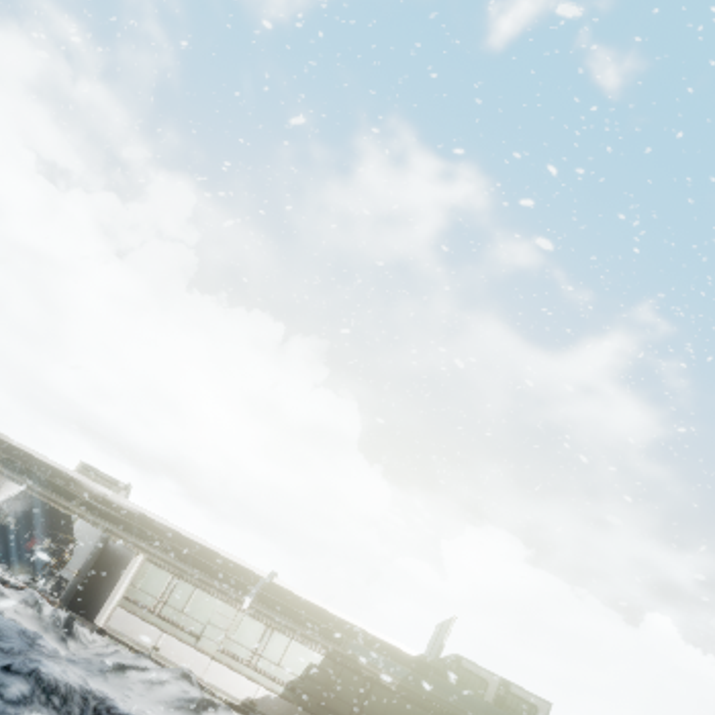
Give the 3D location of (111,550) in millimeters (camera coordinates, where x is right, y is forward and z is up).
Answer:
(-8449, 20864, -6691)

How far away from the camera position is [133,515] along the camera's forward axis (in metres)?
23.8

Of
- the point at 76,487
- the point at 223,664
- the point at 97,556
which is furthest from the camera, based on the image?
the point at 76,487

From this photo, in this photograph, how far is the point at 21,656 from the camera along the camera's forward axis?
5713 millimetres

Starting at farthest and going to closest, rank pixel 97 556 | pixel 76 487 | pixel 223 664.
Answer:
pixel 76 487 > pixel 97 556 > pixel 223 664

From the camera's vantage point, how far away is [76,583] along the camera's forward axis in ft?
65.8

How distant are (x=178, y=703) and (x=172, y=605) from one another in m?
5.26

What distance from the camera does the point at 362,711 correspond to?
18978 millimetres

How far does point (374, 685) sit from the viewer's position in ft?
63.7

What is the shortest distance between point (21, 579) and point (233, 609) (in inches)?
295

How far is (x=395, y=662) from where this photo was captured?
68.4 ft

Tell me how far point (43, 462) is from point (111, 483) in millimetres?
3507

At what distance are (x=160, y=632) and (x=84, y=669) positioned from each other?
15.7 feet

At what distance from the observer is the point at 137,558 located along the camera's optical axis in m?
20.8

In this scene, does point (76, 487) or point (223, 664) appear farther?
point (76, 487)

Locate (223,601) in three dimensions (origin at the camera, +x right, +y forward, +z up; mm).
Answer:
(-4448, 20244, -8165)

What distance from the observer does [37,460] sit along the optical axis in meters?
24.8

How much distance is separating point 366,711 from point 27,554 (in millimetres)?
20016

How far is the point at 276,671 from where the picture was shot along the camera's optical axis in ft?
63.4

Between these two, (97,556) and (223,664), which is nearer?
(223,664)

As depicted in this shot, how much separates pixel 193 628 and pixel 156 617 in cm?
127

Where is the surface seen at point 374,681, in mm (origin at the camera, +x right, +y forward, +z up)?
(536, 19468, -10372)
